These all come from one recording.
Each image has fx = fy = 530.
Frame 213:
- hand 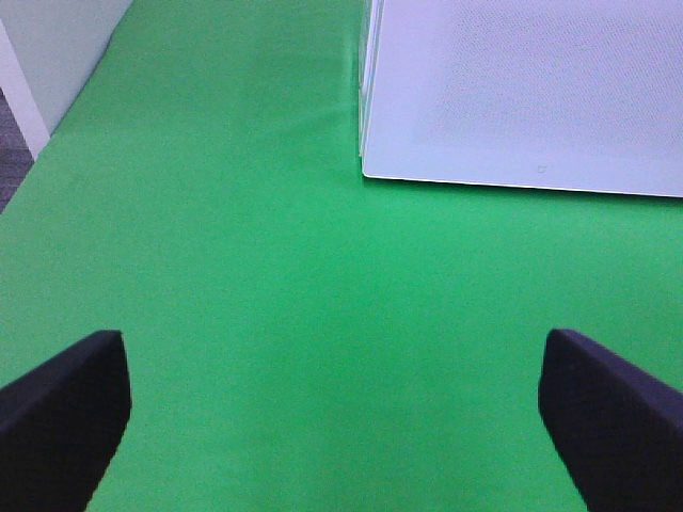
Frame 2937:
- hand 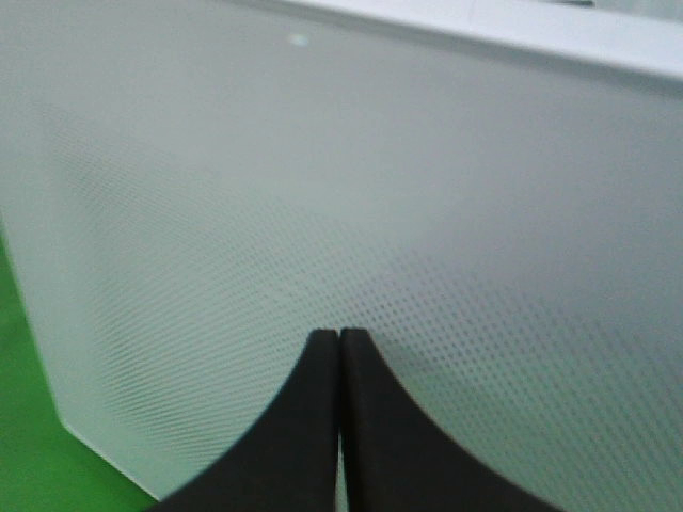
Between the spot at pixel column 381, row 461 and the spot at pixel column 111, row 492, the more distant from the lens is the spot at pixel column 111, row 492.
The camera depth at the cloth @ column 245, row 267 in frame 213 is 43.3 cm.
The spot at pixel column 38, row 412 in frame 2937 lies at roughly 33.2 cm from the camera.
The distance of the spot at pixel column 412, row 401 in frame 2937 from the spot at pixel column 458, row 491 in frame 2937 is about 2.5 cm.
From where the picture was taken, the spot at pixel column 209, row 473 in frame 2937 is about 6.6 cm away.
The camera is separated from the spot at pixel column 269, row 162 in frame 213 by 51.5 cm.
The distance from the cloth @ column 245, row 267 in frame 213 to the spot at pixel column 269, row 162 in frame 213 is 12.7 cm.
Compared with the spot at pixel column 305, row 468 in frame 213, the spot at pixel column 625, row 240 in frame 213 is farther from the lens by 12.7 cm.
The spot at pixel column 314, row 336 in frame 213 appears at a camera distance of 39.3 cm.
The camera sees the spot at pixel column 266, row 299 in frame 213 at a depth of 41.3 cm.
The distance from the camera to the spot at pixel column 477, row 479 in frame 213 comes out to 33.1 cm.
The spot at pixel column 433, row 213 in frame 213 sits 47.5 cm from the camera.
